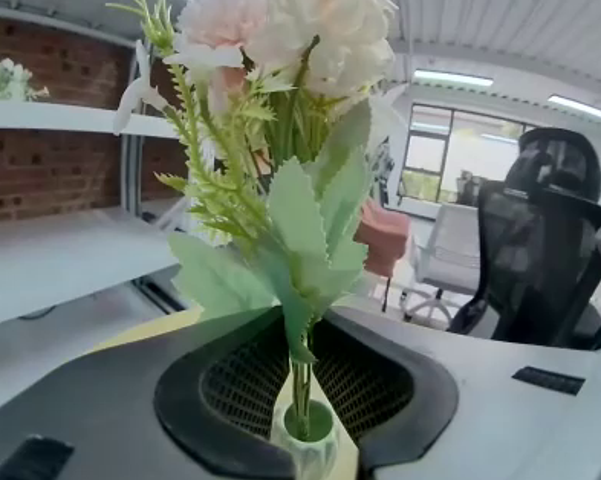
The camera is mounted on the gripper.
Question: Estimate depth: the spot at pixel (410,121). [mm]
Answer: 4550 millimetres

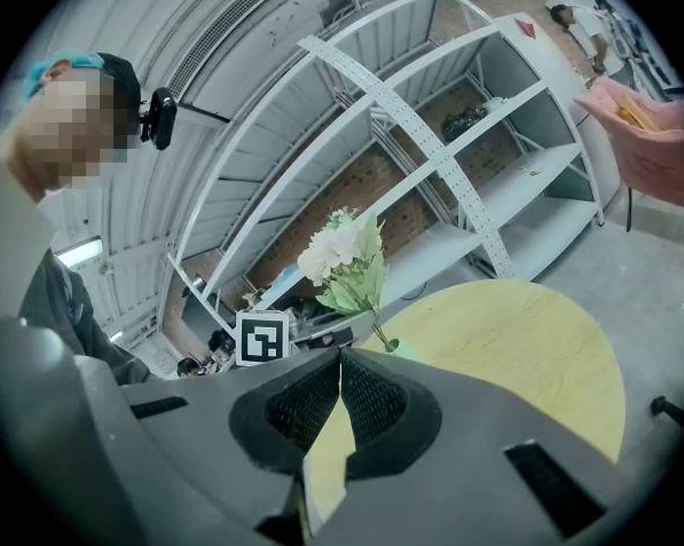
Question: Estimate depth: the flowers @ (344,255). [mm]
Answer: 223 millimetres

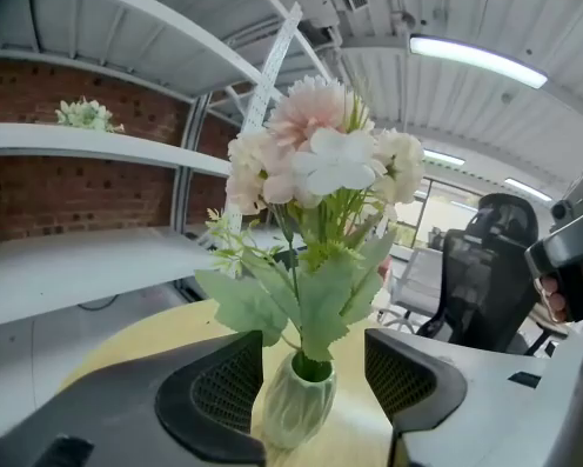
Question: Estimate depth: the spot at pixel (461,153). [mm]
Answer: 2371 millimetres

